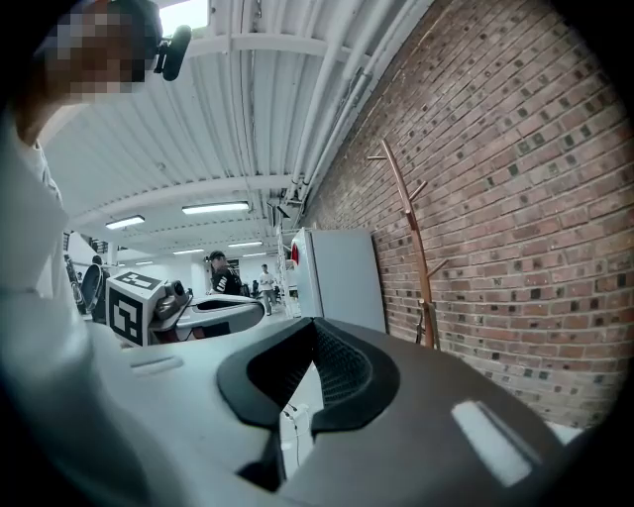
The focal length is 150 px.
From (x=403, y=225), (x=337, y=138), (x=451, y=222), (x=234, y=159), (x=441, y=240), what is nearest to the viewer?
(x=451, y=222)

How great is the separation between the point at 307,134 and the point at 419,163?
1059 mm

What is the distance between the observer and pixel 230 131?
53.30 inches

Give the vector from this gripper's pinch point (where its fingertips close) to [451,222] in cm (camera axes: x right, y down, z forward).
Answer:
(65.9, -19.1, 47.1)

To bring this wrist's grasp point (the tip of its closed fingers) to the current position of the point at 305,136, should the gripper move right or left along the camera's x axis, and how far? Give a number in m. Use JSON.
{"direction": "left", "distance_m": 0.107}

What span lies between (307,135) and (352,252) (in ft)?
3.878

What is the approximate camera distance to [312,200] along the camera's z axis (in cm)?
272.0

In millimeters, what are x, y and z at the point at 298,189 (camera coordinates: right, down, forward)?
(-315, -1032, 2404)

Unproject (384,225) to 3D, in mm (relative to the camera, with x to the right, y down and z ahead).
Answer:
(505, -190, 1052)

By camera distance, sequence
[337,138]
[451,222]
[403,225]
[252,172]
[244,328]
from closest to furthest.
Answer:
[244,328] < [451,222] < [403,225] < [337,138] < [252,172]

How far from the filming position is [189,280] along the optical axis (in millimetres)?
3565

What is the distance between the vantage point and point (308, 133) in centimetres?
119.8

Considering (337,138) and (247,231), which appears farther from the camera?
(247,231)

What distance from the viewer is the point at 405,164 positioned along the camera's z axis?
2.531 feet

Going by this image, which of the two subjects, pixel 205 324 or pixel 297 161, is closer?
pixel 205 324

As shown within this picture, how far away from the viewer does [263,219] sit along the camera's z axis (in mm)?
3701

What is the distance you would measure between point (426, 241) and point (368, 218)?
576 mm

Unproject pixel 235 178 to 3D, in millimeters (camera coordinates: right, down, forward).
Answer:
(-1378, -1210, 2184)

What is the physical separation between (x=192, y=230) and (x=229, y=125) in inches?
136.37

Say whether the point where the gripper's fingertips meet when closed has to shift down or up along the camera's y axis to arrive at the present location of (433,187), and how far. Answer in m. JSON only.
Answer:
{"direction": "up", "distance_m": 0.386}

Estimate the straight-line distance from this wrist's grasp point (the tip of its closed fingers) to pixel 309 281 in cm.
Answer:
85.6

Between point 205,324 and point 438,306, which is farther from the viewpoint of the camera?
point 438,306

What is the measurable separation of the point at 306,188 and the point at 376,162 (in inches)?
54.30

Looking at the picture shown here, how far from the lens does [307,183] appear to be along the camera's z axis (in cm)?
207.9

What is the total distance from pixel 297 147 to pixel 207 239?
3683mm

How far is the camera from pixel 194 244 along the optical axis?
368.2cm

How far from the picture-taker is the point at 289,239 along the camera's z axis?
276.7cm
